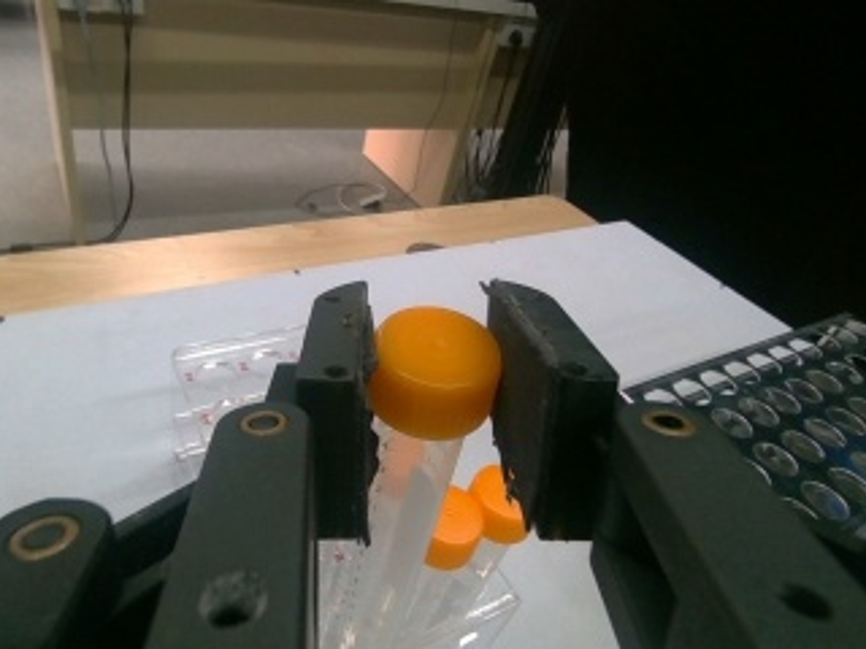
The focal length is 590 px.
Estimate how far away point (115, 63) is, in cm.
133.3
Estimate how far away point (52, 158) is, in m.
2.004
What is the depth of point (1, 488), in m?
0.270
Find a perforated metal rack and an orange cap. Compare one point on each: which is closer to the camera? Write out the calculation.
Perforated metal rack: at (821, 398), depth ≈ 31.4 cm
Orange cap: at (434, 382), depth ≈ 9.5 cm
Comparison: 9.5 < 31.4
Closer: orange cap
